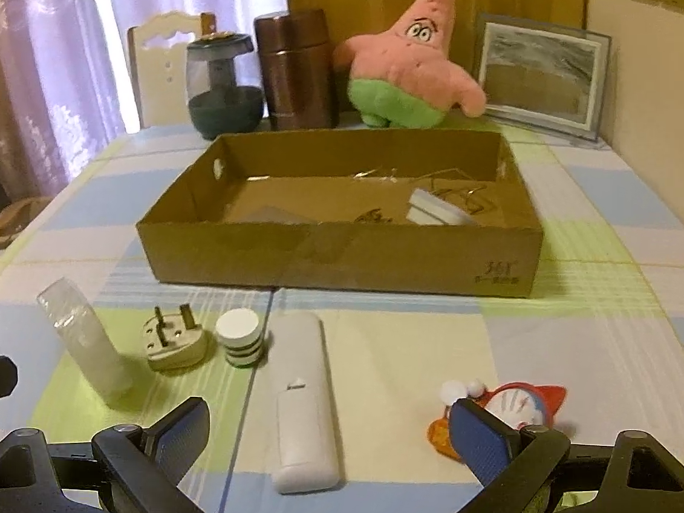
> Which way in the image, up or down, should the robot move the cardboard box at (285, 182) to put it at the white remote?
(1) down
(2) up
1
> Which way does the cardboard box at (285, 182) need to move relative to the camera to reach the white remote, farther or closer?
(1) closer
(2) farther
1
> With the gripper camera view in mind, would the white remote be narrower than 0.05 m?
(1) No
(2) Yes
2
